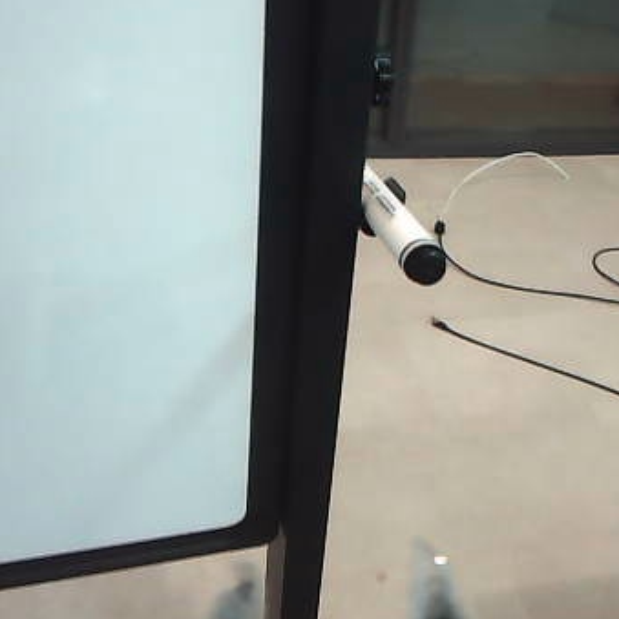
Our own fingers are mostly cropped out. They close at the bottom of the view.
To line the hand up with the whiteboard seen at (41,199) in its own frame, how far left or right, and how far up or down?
Move 12.3 cm left and 4.6 cm down.
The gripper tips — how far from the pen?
Looks like 20.2 cm.
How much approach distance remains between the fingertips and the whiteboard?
I'd say 19.0 cm.
